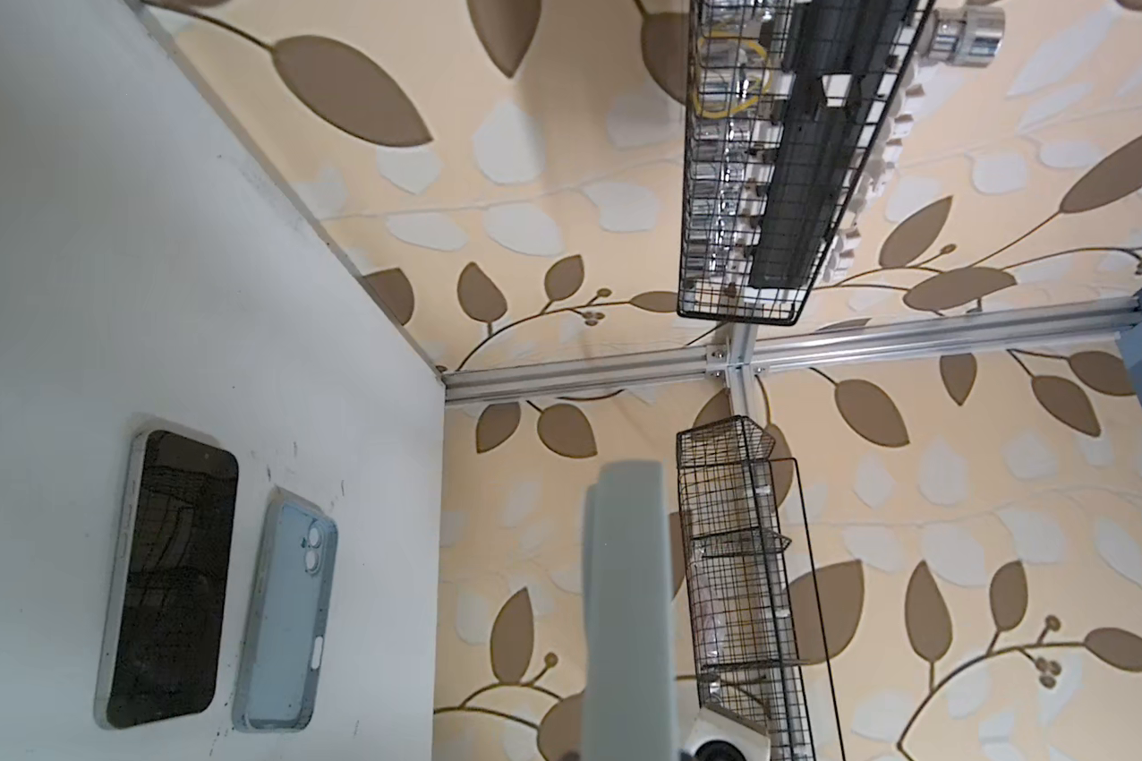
How far should the jaws open to grab the phone @ column 183, row 475? Reply in plain English.
The real width of the phone @ column 183, row 475 is roughly 6.4 cm.
Between the phone @ column 183, row 475 and the light blue case @ column 296, row 550, how far is it? Reply in plain English.
The estimated distance from the phone @ column 183, row 475 to the light blue case @ column 296, row 550 is 12.4 cm.
Which has more distance from the camera: the phone @ column 183, row 475 or the light blue case @ column 296, row 550? Reply in plain English.
As for the light blue case @ column 296, row 550 and the phone @ column 183, row 475, the farther away is the light blue case.
